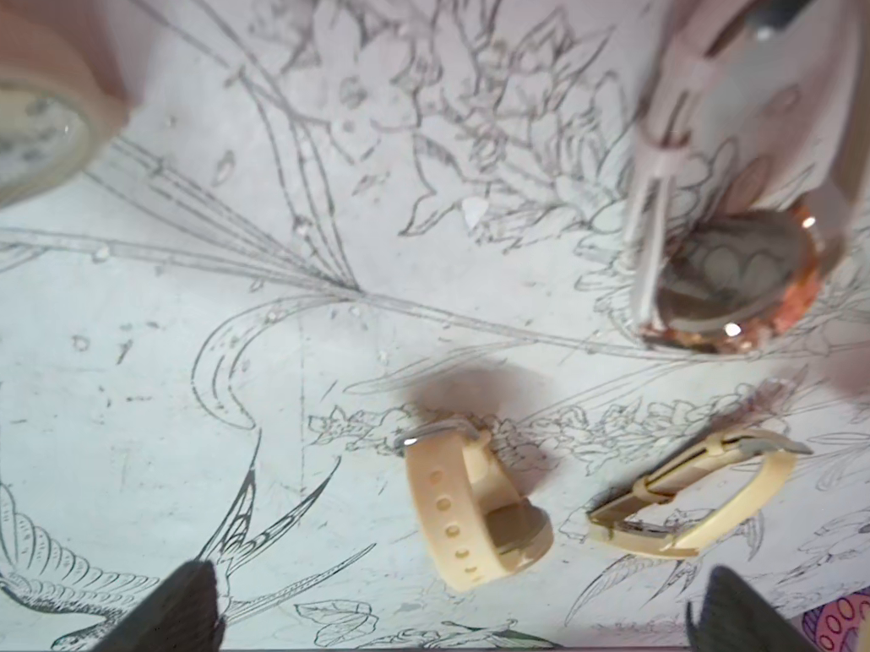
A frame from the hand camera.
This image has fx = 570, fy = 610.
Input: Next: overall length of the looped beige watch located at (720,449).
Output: 65 millimetres.
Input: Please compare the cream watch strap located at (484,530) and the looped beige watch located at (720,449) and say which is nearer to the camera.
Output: The cream watch strap.
